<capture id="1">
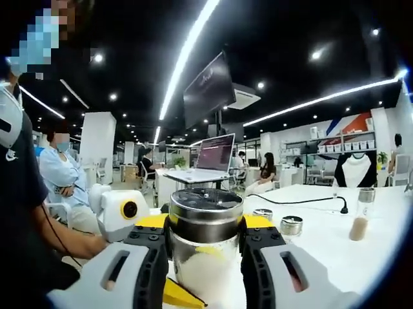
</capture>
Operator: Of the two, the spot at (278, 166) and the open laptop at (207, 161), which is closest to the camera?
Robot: open laptop at (207, 161)
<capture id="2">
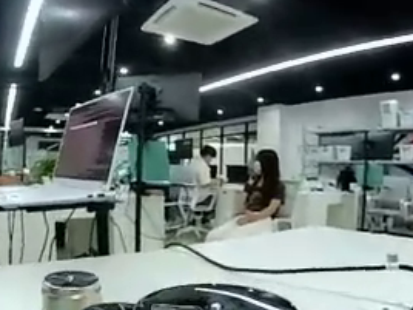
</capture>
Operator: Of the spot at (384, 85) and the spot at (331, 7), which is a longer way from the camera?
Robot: spot at (384, 85)
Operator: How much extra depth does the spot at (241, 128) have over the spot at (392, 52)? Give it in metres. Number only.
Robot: 1.69
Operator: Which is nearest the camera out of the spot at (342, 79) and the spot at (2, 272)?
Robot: spot at (2, 272)
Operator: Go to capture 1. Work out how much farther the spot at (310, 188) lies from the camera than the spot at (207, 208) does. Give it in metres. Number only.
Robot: 0.66
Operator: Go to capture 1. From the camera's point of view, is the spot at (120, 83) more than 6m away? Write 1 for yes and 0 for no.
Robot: 0
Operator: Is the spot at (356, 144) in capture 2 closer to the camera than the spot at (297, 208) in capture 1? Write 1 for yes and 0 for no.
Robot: 0
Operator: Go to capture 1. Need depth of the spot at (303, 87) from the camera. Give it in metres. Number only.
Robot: 2.57
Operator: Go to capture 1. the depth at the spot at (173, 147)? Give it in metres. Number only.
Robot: 5.77
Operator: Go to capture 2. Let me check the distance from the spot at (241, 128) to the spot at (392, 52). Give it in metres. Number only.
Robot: 2.92
